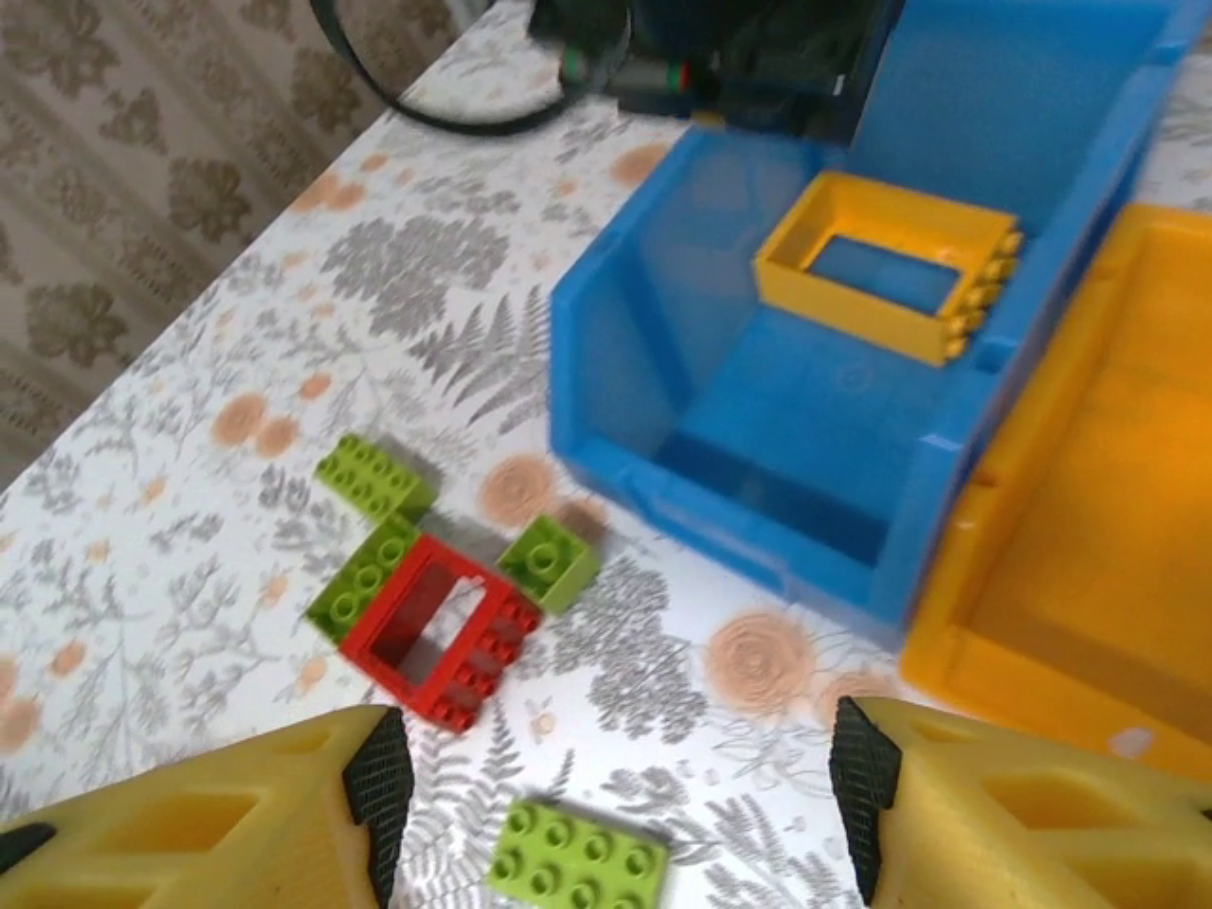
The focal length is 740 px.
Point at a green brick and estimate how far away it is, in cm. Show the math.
Pixel: (360, 472)
Edge pixels: (357, 507), (393, 460)
Apparent span = sqrt((393 - 357)**2 + (507 - 460)**2) = 59 px
Actual span ~ 2.9 cm
Distance = focal length * actual span / apparent span = 740 * 2.9 / 59 = 36.4 cm
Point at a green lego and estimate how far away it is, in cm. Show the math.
Pixel: (550, 559)
Edge pixels: (520, 536), (582, 592)
Apparent span = sqrt((582 - 520)**2 + (592 - 536)**2) = 84 px
Actual span ~ 3.7 cm
Distance = focal length * actual span / apparent span = 740 * 3.7 / 84 = 32.6 cm
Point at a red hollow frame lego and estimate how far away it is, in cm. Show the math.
Pixel: (464, 677)
Edge pixels: (381, 590), (500, 675)
Apparent span = sqrt((500 - 381)**2 + (675 - 590)**2) = 146 px
Actual span ~ 6.4 cm
Distance = focal length * actual span / apparent span = 740 * 6.4 / 146 = 32.4 cm
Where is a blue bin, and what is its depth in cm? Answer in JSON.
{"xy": [802, 453], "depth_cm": 33.2}
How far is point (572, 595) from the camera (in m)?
0.33
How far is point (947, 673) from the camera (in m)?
0.24
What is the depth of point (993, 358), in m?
0.21
